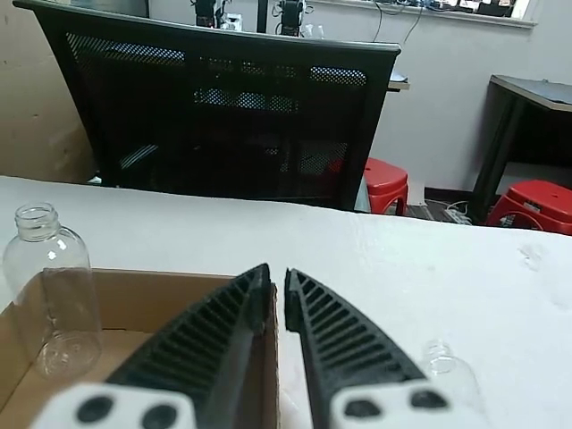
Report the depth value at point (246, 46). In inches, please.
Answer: The depth is 17.7 in.
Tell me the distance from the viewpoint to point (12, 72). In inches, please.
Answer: Around 39.6 in.
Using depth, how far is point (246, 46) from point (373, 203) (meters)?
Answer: The distance is about 1.056 m.
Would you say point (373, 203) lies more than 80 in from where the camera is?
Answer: no
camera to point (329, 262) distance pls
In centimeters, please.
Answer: That's 39.1 cm.
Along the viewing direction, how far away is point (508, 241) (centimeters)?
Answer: Its depth is about 46.5 cm.
